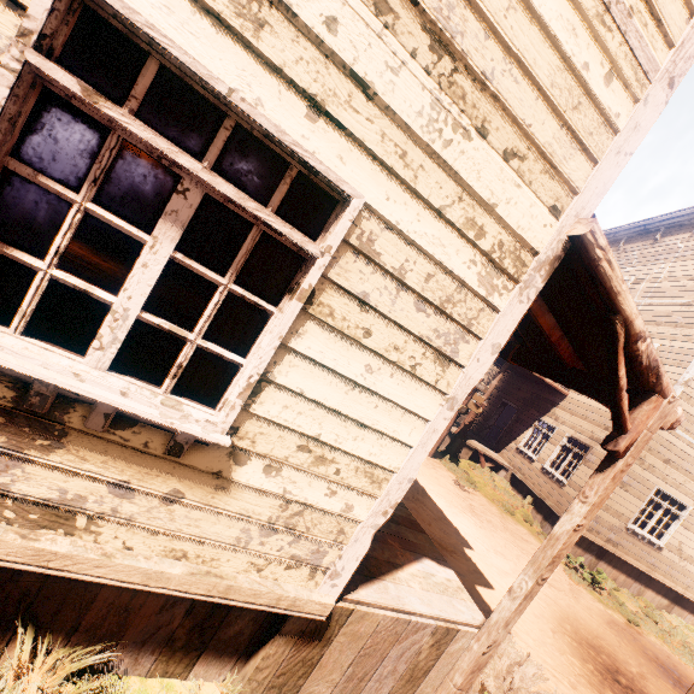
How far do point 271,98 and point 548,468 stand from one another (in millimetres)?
15394

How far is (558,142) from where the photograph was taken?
2.31m

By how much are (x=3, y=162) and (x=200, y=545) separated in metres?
2.12

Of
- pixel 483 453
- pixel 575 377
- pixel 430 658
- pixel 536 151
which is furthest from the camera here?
pixel 483 453

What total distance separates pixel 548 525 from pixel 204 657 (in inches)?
518

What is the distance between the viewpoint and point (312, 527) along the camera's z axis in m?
2.52

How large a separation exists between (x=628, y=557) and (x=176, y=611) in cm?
1419

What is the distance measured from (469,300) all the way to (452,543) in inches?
273

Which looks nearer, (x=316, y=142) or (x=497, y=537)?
(x=316, y=142)

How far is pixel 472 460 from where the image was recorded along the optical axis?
15718 millimetres

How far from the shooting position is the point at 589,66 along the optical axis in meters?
2.23

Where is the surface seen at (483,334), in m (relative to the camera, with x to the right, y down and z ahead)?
(0.90, -0.08, 2.53)

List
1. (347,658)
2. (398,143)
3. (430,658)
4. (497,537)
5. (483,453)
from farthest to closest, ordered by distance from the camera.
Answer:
(483,453) > (497,537) > (430,658) > (347,658) > (398,143)

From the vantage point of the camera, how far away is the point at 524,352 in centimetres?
480

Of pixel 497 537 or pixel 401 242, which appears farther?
pixel 497 537

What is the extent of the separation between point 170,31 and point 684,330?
1545 centimetres

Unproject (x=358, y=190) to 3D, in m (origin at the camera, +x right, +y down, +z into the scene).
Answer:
(0.06, -0.79, 2.00)

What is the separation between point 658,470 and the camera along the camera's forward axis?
1145cm

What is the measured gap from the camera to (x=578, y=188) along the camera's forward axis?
8.01ft

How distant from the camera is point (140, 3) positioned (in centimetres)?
153

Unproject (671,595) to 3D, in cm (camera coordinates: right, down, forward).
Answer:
(1044, 801, 1206)

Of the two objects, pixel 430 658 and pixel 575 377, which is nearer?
pixel 430 658

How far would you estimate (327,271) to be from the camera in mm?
2064
